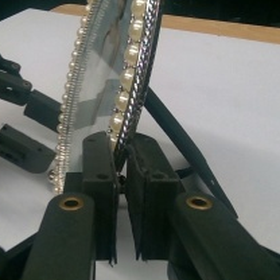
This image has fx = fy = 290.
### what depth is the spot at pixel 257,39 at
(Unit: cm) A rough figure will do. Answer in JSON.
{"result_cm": 43}

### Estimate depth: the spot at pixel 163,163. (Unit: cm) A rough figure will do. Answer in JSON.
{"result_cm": 9}

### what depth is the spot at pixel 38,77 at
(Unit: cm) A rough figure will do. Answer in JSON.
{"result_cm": 36}

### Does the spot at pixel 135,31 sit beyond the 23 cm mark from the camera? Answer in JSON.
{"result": false}

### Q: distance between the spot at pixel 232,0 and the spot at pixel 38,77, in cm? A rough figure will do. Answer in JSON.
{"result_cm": 146}

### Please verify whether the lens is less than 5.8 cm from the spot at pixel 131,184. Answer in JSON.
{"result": false}

